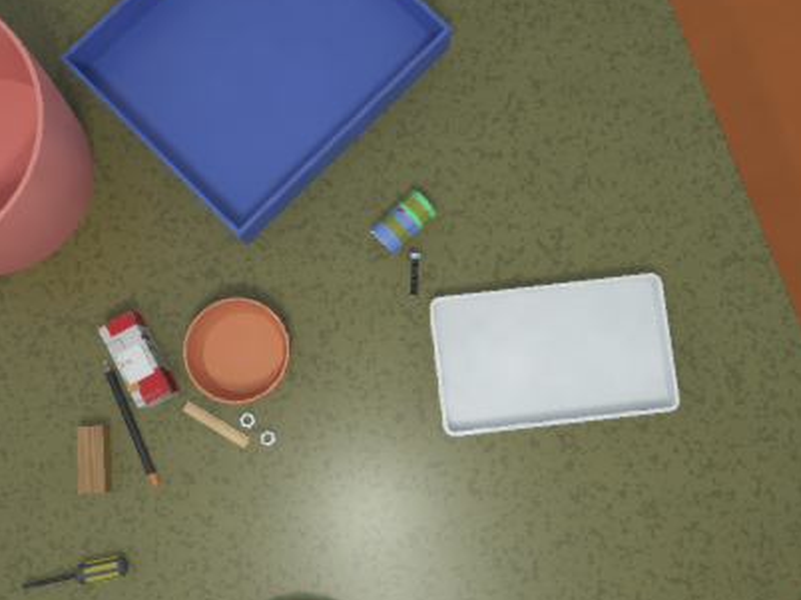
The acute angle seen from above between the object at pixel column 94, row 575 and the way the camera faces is 77°.
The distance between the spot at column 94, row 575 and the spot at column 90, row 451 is 0.117 meters.
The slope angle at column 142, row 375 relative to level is 0°.
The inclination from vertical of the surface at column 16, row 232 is 5°.
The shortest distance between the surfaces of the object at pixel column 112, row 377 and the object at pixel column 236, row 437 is 0.047 meters.
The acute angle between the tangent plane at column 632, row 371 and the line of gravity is 90°.
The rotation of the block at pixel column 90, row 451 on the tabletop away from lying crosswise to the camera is 86°.
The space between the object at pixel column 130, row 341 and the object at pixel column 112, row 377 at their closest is 0.013 meters.
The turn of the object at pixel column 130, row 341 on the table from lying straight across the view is 61°.
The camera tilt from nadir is 6°.
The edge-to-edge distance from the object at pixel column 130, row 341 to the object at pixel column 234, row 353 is 0.023 meters.
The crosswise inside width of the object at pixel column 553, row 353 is 0.128 meters.
